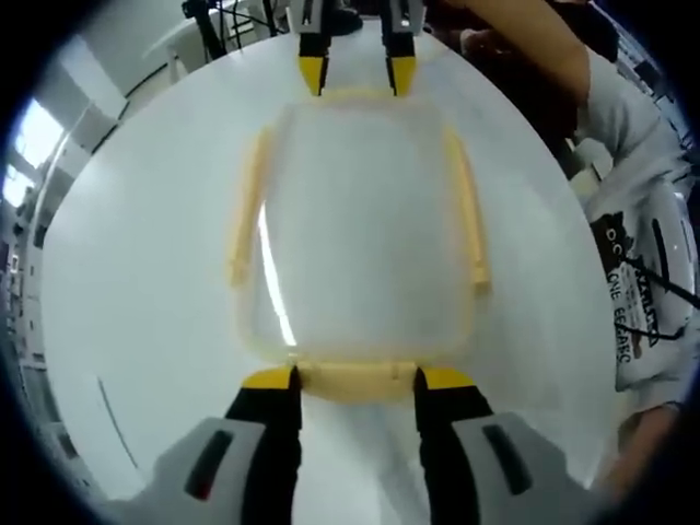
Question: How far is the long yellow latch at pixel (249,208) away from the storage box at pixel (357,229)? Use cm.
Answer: The distance of the long yellow latch at pixel (249,208) from the storage box at pixel (357,229) is about 7 cm.

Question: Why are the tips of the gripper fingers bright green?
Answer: They're yellow, not green.

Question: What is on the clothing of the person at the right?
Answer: A dark cartoon animal and lettering

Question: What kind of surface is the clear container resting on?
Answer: A white tabletop

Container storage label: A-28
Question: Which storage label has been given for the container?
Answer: The container's storage label is A-28.

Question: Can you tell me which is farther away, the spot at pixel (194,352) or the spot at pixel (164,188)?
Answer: Of the spot at pixel (194,352) and the spot at pixel (164,188), the one sitting further away is the spot at pixel (164,188).

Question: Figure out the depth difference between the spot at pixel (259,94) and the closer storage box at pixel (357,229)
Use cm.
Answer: Along the optical axis, the spot at pixel (259,94) is offset behind the storage box at pixel (357,229) by 4 cm.

